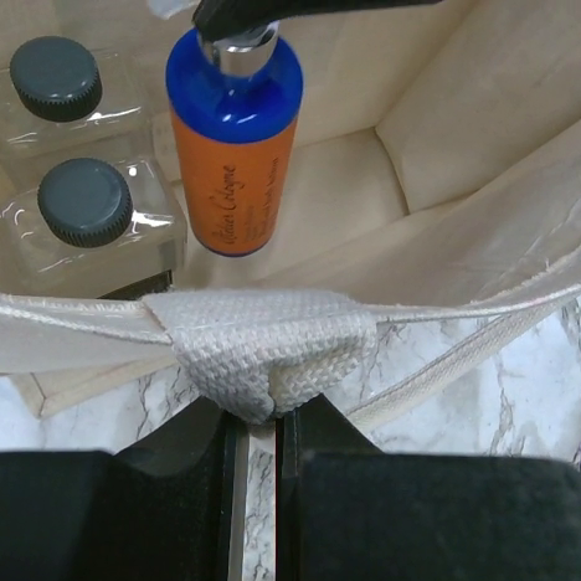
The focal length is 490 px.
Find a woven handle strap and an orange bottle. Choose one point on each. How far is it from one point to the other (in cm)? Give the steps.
Woven handle strap: pixel (265, 346), depth ≈ 8.6 cm
Orange bottle: pixel (235, 142), depth ≈ 19.1 cm
Offset across the image ≈ 7.4 cm
Depth offset = 19.1 - 8.6 = 10.5 cm
Total distance = √(offset across the image² + depth offset²) = √(7.4² + 10.5²) = 12.8 cm
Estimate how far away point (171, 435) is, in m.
0.086
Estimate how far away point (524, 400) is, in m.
0.411
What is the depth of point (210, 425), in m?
0.090
